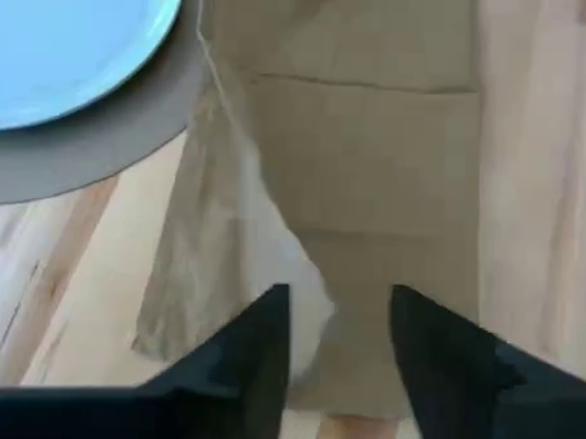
What is the direct line distance between point <141, 260> and point <205, 271> (cm)? Just the number.
4.6
What is the direct line distance between point <565, 124> and point <554, 348> (cm)? Just the number.
17.8
What is the direct line distance between point <91, 115> and point <131, 100> (cm)? Just the number.
3.2
Are the camera and point <554, 348> less than 50 centimeters apart?
yes
What's the camera depth reading for point <205, 271> (cm)? Just the number.
28.3
How much distance separates the camera from point <101, 130> (cm)? Just the number.
32.1
How far off is point <565, 124> from whoever took this picture (cm)? Just the number.
33.0
Estimate the distance between the camera and point <141, 260>. Use cm. Just the number.
29.0
